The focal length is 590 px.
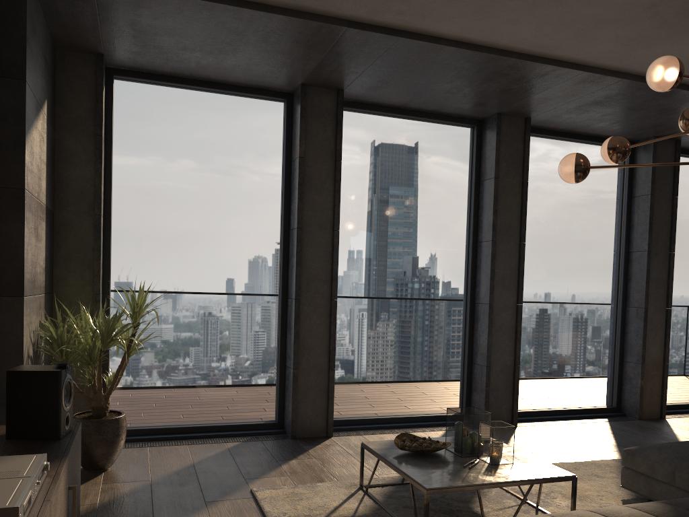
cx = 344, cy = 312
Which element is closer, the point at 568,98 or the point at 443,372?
the point at 568,98

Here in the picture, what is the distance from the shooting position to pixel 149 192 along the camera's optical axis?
4903mm

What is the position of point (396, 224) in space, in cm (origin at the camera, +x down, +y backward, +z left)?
(-84, -564, -50)

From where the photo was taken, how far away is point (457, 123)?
577 centimetres

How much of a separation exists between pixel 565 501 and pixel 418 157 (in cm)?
339

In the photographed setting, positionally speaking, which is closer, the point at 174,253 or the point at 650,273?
the point at 174,253

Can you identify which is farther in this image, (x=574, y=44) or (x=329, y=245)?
(x=329, y=245)

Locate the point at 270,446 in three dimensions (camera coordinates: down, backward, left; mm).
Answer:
(1090, -4847, 601)

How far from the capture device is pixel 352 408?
5.59 meters

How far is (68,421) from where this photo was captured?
2930 millimetres

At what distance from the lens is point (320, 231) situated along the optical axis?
5124mm

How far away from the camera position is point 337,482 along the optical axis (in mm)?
3948

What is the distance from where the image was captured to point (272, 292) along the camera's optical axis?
5282 millimetres

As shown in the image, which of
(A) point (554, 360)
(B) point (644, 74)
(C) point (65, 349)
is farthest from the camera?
(A) point (554, 360)

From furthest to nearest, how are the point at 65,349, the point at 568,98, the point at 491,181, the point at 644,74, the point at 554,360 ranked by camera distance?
the point at 554,360 > the point at 491,181 > the point at 568,98 > the point at 644,74 > the point at 65,349

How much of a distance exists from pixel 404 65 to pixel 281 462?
3125mm

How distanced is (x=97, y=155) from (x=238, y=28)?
1.45m

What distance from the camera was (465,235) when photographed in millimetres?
5895

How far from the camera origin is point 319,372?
5184 mm

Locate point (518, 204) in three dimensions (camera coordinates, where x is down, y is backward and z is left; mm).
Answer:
(-1048, -5765, -1688)

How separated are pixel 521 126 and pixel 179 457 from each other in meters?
4.31

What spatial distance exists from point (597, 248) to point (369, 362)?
2.87 meters

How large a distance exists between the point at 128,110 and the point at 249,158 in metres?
1.03
